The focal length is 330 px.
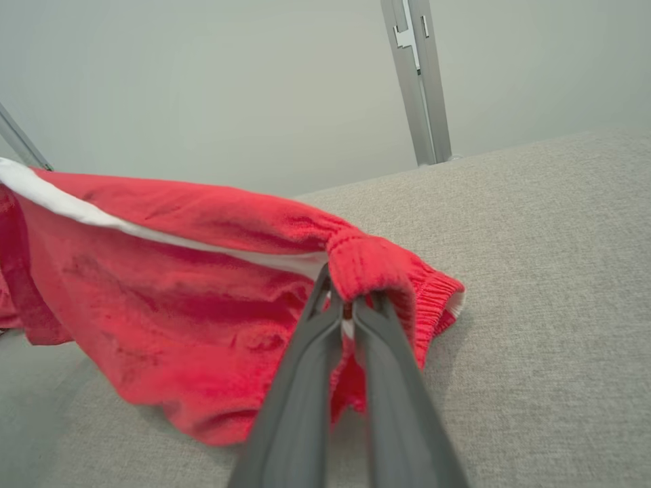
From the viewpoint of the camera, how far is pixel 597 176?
10.49 inches

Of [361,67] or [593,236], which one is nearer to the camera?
[593,236]

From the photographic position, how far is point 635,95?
53.9 cm

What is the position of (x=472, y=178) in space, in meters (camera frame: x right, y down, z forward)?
(0.150, -0.067, 0.336)

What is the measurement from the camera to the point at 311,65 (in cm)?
62.7

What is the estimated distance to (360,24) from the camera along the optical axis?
56.9 cm

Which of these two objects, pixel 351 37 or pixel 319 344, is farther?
pixel 351 37

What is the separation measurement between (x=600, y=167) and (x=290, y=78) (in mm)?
546

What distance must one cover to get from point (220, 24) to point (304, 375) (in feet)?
2.388

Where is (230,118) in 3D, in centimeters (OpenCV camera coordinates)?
(-20.5, -27.2, 72.4)

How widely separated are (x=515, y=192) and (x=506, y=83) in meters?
0.410

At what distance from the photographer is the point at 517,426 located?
14.9 centimetres

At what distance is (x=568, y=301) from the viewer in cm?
18.5

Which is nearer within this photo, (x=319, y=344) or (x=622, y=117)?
(x=319, y=344)

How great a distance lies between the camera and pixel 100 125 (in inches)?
31.76

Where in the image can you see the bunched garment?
[188,298]

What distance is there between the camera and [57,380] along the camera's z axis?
12.01 inches

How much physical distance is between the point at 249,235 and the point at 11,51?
101.2 cm
